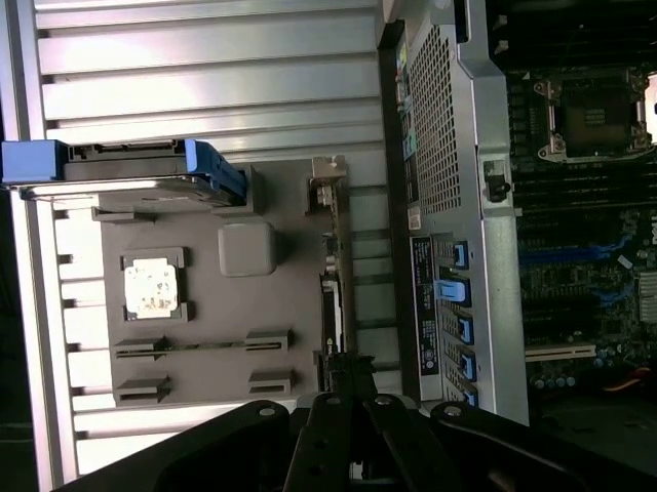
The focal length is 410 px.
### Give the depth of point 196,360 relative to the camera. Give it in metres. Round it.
0.35 m

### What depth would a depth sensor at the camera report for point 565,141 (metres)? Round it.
0.34 m

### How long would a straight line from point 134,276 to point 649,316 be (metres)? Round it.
0.44 m

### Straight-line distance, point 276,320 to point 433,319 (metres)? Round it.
0.14 m

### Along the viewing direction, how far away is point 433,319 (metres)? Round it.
0.35 m

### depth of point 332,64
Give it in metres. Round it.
0.36 m

